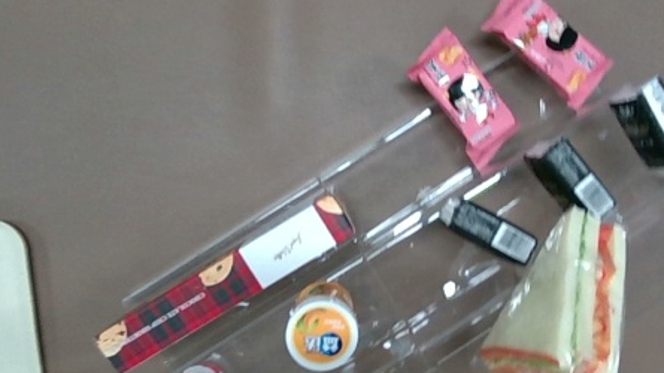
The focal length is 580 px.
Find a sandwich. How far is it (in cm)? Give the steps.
Pixel: (564, 309)
Edges: (512, 293), (625, 304)
Size in pixels = sqrt((625 - 512)^2 + (304 - 293)^2) = 114 px
Physical size ≈ 8.0 cm
Depth = focal length * physical size / size in pixels = 580 * 8.0 / 114 = 40.7 cm
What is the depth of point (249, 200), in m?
0.593
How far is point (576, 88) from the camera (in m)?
0.543
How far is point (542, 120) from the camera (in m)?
0.605
